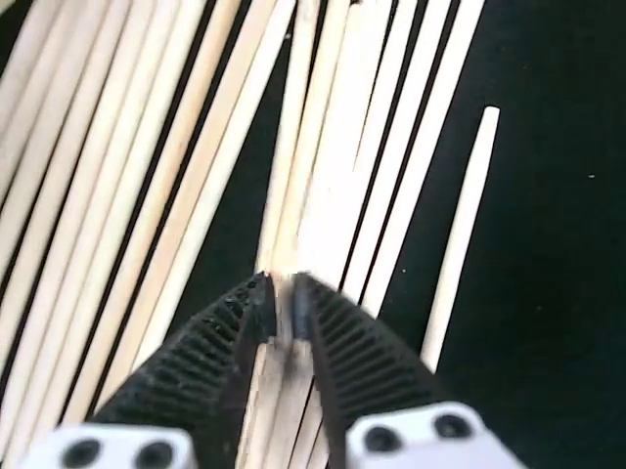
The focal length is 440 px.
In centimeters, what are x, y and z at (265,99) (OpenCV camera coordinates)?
(-1.6, -3.9, 12.7)

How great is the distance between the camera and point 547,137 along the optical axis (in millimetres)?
133

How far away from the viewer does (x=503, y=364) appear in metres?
0.146

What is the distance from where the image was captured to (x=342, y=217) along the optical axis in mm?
134

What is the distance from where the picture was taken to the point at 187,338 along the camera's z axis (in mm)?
103

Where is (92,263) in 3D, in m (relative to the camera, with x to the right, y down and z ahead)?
(-0.070, 0.009, 0.135)

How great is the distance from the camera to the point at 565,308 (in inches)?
5.69

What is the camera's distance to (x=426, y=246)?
137 mm

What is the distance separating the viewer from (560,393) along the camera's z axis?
0.150 meters

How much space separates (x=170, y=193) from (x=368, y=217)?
0.060 meters

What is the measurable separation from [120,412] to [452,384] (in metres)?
0.103

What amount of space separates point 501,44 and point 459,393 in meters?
0.109

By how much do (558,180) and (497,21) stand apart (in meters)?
0.050

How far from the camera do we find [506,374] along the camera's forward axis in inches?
5.79

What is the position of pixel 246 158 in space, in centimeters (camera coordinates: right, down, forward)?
(-2.2, -2.2, 13.0)

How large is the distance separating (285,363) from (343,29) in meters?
0.100

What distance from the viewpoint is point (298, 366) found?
0.135 m

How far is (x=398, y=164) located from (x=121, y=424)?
0.317 ft
